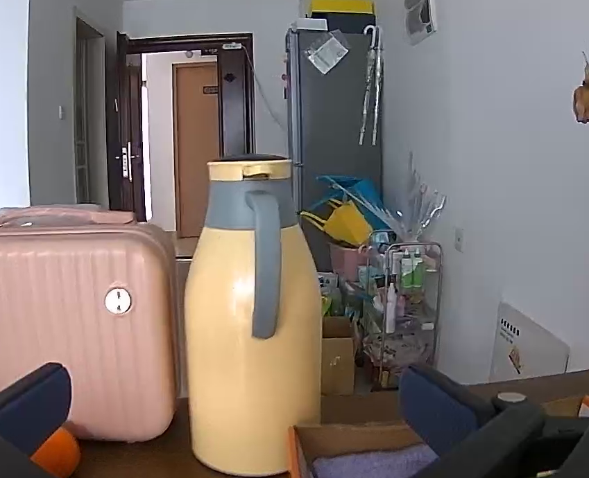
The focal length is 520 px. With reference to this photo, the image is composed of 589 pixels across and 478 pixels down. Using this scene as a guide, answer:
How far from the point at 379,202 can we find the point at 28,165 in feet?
6.137

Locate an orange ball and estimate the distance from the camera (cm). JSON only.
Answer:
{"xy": [60, 452], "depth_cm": 44.9}

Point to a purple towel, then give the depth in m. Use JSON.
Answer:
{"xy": [372, 470], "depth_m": 0.433}

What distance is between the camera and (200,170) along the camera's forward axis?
4985 millimetres

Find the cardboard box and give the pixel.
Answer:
[303,463]

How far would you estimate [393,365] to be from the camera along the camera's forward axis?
221.4cm

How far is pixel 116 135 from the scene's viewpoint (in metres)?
4.048

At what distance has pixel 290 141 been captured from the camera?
3211 millimetres

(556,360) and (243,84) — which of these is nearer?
(556,360)

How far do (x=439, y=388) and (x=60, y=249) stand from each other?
1.468 ft

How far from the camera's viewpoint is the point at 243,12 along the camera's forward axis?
4.467 m

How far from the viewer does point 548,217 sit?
1.327 metres

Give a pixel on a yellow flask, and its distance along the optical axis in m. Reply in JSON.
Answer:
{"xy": [251, 324], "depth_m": 0.454}

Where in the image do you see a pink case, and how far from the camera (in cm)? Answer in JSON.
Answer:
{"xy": [32, 324], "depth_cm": 48.1}

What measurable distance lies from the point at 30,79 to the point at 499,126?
7.645ft

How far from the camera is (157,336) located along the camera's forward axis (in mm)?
506

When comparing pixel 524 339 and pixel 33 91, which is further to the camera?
pixel 33 91

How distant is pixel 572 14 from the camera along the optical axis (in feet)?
3.563

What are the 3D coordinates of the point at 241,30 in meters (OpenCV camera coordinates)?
(-0.461, -1.924, 4.509)

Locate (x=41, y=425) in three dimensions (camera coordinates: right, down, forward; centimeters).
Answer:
(-6.0, 4.5, 10.9)

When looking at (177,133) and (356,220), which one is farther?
(177,133)

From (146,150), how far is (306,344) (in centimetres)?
467.9
